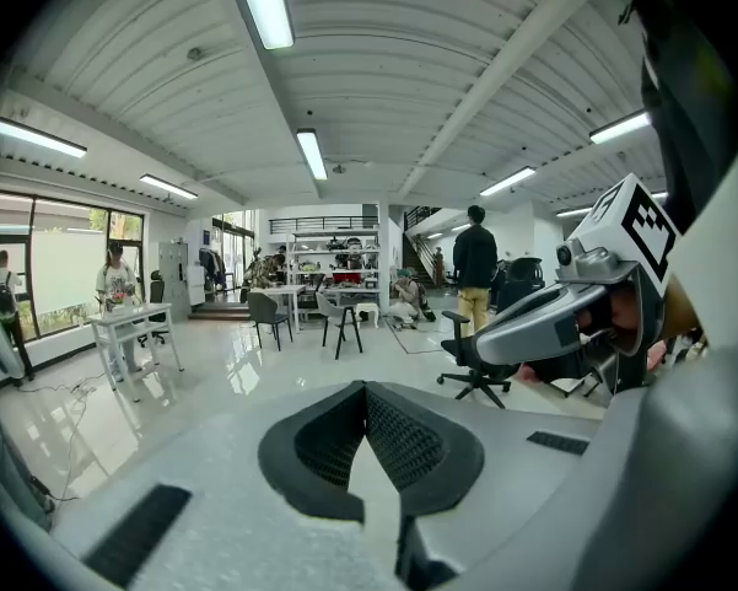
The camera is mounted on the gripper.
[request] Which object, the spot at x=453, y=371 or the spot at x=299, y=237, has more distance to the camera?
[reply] spot at x=299, y=237
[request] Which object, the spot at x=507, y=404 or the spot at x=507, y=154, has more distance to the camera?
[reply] spot at x=507, y=154
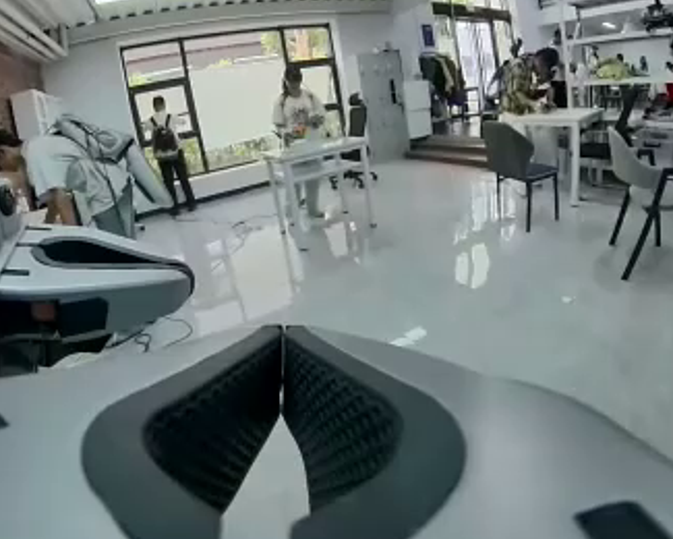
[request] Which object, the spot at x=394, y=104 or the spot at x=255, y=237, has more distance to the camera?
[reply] spot at x=394, y=104
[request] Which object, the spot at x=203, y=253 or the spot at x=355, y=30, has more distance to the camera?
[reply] spot at x=355, y=30
